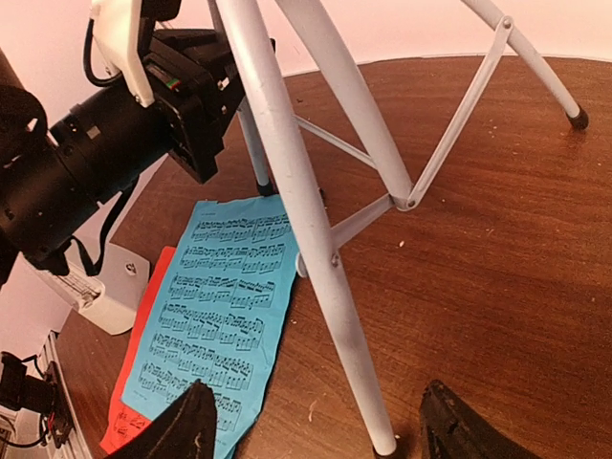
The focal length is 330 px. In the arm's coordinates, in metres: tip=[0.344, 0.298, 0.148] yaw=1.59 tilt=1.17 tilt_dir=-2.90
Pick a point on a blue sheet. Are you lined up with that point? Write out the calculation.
Blue sheet: pixel (215, 322)
Spot straight below the gripper: (388, 418)
Error right in the image ≈ -0.184 m
Error up in the image ≈ 0.112 m
Image right, in the arm's axes = (cos(yaw), sin(yaw)) = (cos(1.59), sin(1.59)) = (-0.019, 1.000)
Image up, in the arm's axes = (-sin(yaw), cos(yaw)) = (-1.000, -0.019)
Move = error right × image right + error up × image up = -0.184 × (-0.019, 1.000) + 0.112 × (-1.000, -0.019) = (-0.109, -0.186) m
Goal = tip + move = (0.344, 0.298) + (-0.109, -0.186) = (0.235, 0.112) m
Length of the move = √((-0.109)² + (-0.186)²) = 0.216 m
Lined up (within 0.02 m)? 0.216 ≥ 0.02, so no
